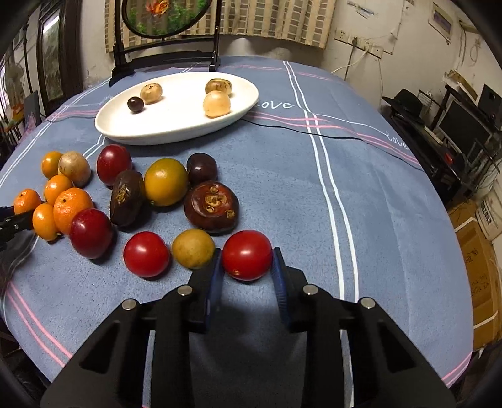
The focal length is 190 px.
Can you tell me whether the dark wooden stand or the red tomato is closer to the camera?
the red tomato
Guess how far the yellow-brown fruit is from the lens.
about 112mm
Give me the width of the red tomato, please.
about 29mm
